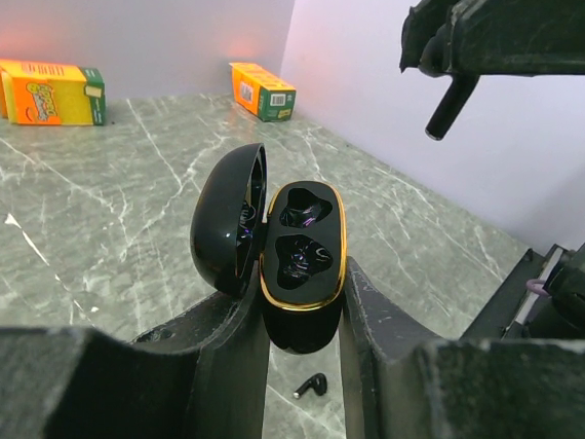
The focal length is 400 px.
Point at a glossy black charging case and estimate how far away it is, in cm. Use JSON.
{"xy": [298, 248], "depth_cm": 11.5}
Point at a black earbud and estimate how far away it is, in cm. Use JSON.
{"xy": [318, 382], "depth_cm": 35.4}
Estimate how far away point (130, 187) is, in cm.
52.9
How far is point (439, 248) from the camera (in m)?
0.602
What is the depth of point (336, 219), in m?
0.120
